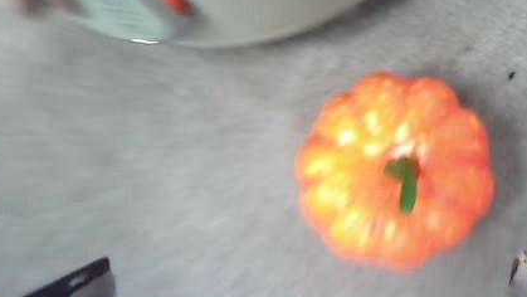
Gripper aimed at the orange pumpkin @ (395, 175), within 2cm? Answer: no
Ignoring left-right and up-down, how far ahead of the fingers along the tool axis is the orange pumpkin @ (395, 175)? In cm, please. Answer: 9cm from the fingertips.
